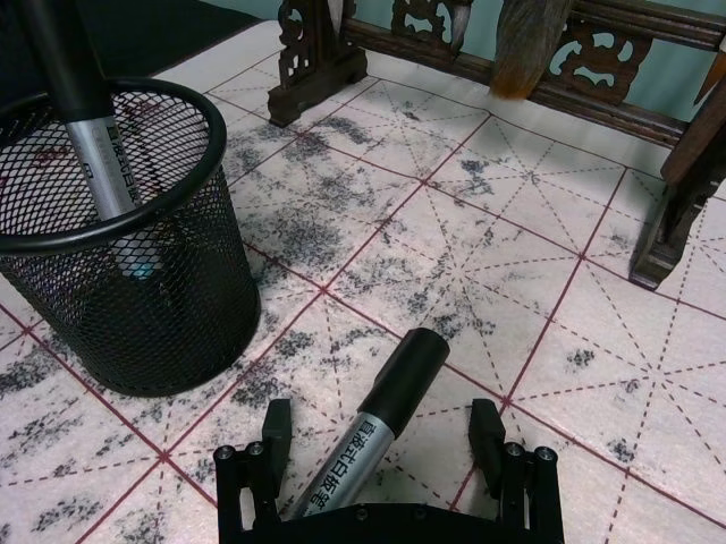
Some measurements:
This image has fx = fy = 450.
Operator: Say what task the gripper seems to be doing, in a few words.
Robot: Putting markers into a mesh holder.
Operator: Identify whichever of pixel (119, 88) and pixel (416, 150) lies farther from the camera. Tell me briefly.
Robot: Pixel (416, 150) is deeper.
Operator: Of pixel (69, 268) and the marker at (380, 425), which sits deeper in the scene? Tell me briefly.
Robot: The farther one is the marker at (380, 425).
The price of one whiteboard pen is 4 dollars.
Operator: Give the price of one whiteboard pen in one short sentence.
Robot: One whiteboard pen costs 4 dollars.
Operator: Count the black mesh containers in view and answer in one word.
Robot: One
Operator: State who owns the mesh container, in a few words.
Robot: Can't tell from the photo.
